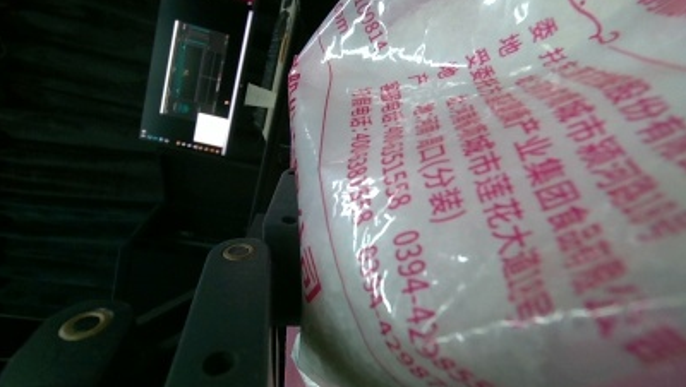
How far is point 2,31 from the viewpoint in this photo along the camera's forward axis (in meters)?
1.820

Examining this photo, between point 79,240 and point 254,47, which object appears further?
point 79,240

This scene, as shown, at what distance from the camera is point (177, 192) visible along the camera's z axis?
6.754 feet

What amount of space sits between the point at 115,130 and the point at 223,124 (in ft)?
2.398

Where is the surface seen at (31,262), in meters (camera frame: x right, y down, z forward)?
(-1.757, 0.392, 2.082)

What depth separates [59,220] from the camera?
2060mm

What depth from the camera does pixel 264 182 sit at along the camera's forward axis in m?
1.220

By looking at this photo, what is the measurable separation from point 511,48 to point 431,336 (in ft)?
0.229

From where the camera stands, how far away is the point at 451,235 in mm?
66

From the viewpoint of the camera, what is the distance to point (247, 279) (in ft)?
0.239

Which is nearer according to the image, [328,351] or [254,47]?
[328,351]

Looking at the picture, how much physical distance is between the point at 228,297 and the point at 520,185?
0.185ft

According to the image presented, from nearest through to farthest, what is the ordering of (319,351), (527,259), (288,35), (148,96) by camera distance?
(527,259) < (319,351) < (288,35) < (148,96)

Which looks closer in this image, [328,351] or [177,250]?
[328,351]

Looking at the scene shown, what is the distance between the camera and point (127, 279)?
1.674m

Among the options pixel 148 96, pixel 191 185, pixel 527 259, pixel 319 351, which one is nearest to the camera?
pixel 527 259

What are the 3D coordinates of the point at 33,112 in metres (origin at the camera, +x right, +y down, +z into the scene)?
(-1.605, -0.423, 1.914)

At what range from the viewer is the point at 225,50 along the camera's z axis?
167.3 centimetres

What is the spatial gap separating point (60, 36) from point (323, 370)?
2.432 m

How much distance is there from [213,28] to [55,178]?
1.240 meters

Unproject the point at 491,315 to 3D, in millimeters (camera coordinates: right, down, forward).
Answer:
(23, 19, 58)

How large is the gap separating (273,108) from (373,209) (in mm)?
1200

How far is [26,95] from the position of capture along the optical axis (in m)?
1.894
